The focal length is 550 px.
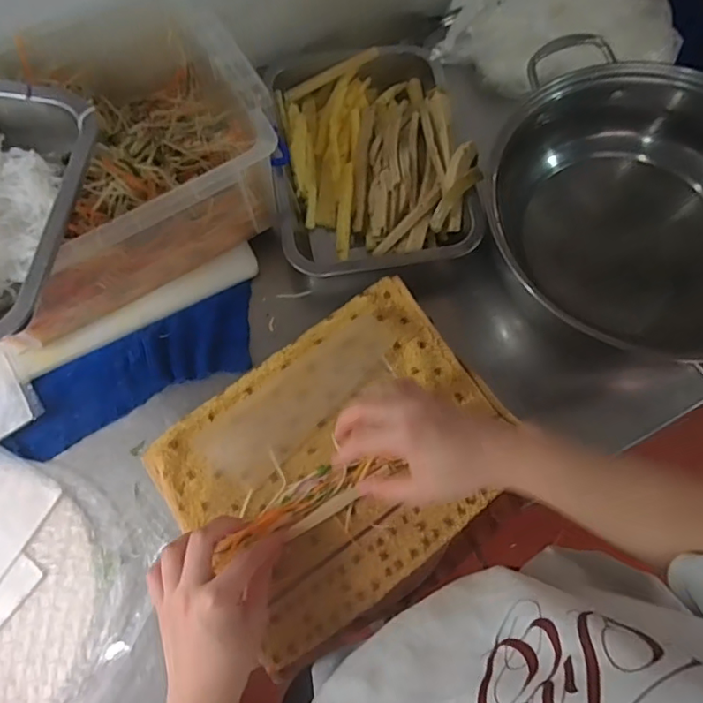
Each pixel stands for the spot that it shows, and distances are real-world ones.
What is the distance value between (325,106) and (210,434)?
35.7 cm

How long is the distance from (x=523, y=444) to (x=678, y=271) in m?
0.265

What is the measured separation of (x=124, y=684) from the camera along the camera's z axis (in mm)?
428

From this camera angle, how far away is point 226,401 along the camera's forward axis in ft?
1.628

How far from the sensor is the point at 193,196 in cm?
42.0

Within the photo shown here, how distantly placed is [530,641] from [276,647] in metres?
0.222

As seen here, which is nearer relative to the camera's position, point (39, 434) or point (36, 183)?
point (36, 183)

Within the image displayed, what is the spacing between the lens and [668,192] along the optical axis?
53.9 cm

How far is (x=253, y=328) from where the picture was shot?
0.530 m

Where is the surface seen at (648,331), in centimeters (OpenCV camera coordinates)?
(27.4, -1.8, 50.7)

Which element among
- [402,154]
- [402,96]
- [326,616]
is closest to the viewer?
[326,616]

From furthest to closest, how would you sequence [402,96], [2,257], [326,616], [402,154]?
1. [402,96]
2. [402,154]
3. [326,616]
4. [2,257]

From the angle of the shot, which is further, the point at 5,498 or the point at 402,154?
the point at 402,154

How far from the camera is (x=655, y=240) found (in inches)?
21.03

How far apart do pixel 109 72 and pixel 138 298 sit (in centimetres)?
22.3

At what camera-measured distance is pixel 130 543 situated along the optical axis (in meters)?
0.461

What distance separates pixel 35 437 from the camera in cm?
48.9

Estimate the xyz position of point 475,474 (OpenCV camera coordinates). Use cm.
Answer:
(8.8, 8.7, 38.8)

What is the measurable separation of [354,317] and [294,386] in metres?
0.087

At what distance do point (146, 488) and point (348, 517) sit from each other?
7.03 inches

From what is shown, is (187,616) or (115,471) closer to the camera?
(187,616)

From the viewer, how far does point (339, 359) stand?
0.511 metres

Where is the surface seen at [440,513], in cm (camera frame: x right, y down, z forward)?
(7.6, 13.8, 46.8)
